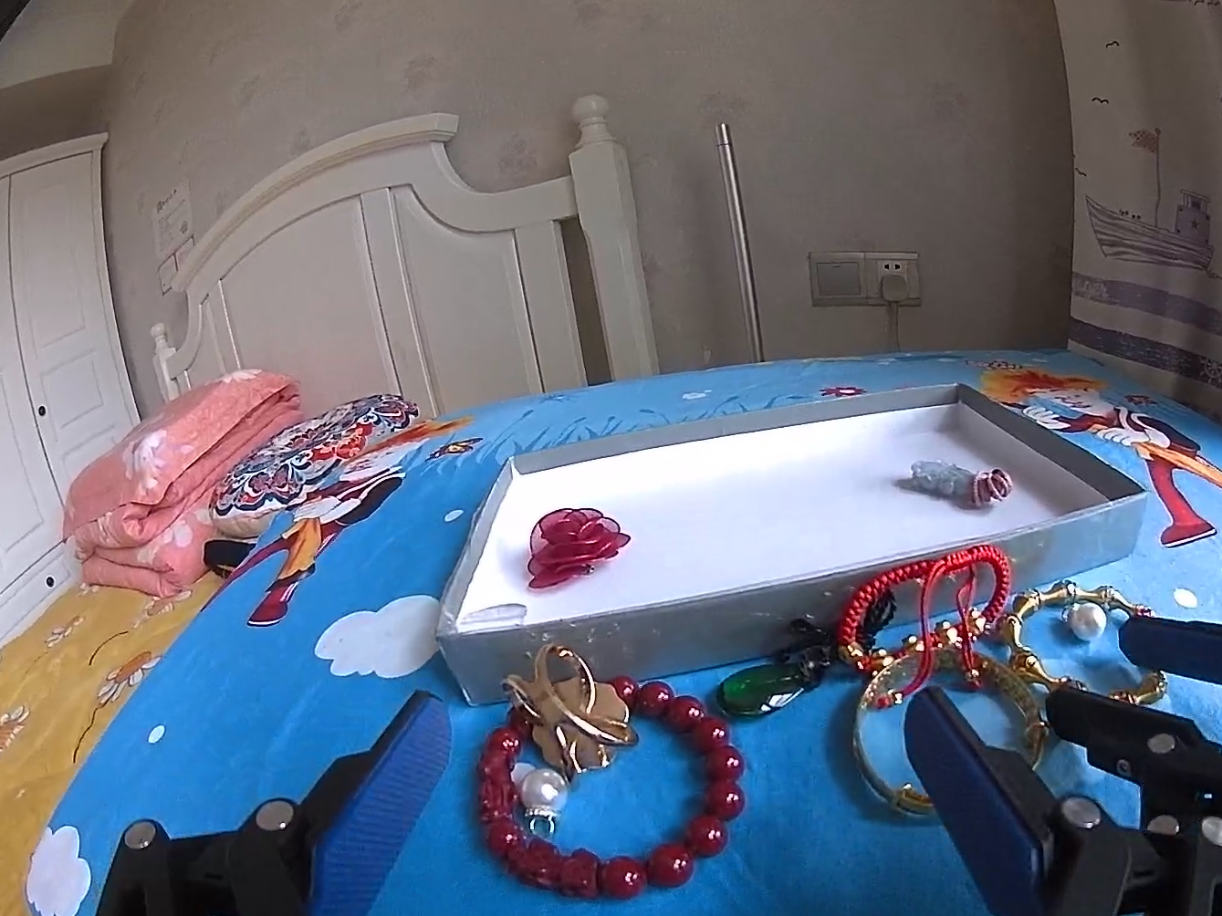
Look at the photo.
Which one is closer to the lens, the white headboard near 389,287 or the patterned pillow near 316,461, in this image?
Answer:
The patterned pillow is nearer the lens.
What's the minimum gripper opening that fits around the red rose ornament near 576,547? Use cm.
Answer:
4.3 cm or so.
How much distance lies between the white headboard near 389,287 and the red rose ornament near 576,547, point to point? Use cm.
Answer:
95.8 cm
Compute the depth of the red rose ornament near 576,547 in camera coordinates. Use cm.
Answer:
Roughly 24.2 cm from the viewpoint.
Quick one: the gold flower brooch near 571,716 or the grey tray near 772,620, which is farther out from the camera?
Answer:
The grey tray is further away.
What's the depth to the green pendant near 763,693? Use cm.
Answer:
17.1 cm or so.
